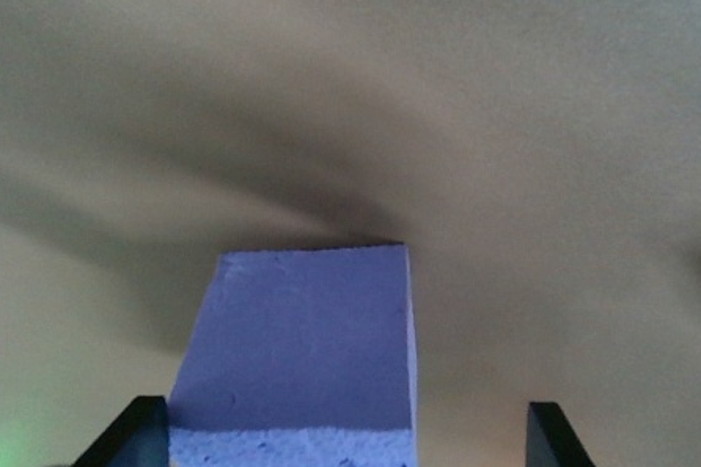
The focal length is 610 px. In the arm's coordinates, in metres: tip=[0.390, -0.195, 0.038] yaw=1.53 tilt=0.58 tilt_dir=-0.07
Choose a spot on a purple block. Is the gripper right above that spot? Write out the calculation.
Purple block: pixel (293, 401)
Spot straight below the gripper: (348, 430)
Gap right in the image ~ -0.012 m
Gap up in the image ~ 0.022 m
Image right, in the arm's axes = (cos(yaw), sin(yaw)) = (cos(1.53), sin(1.53)) = (0.041, 0.999)
Image up, in the arm's axes = (-sin(yaw), cos(yaw)) = (-0.999, 0.041)
Move = gap right * image right + gap up * image up = -0.012 * (0.041, 0.999) + 0.022 * (-0.999, 0.041) = (-0.022, -0.011) m
Goal = tip + move = (0.390, -0.195) + (-0.022, -0.011) = (0.368, -0.206) m
Length of the move = sqrt((-0.022)**2 + (-0.011)**2) = 0.025 m
Lined up (within 0.02 m)? 0.025 >= 0.02, so no
